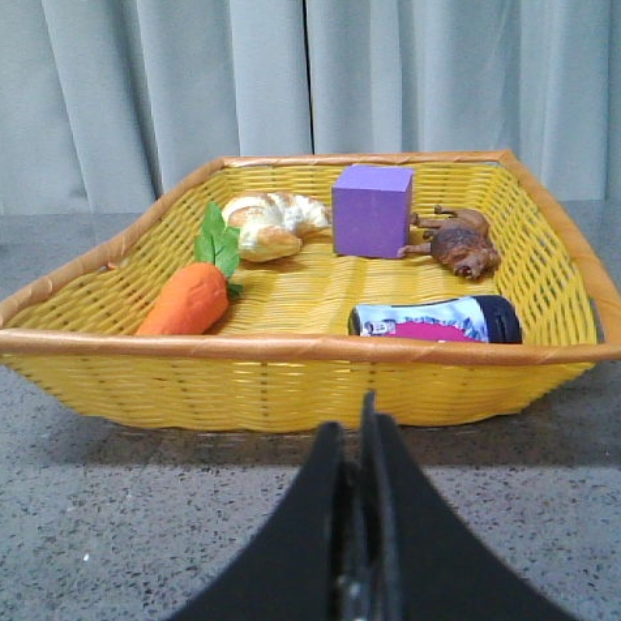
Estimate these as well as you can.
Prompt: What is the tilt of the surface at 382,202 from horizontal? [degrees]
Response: 82

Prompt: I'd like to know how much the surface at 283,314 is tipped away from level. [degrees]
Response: 1

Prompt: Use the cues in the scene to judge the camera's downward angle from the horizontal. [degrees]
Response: 22

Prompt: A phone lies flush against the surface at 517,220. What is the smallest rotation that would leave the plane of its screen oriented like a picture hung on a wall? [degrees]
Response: 24

